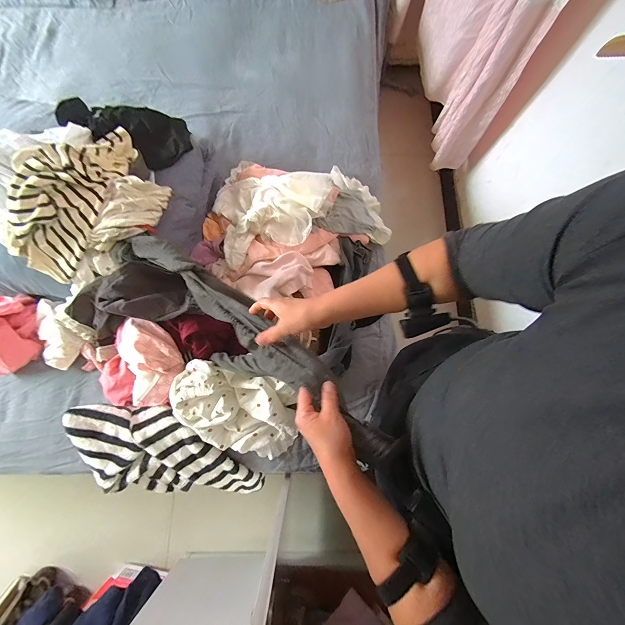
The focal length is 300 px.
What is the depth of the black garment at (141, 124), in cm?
83.5
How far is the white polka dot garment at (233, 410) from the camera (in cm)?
79.5
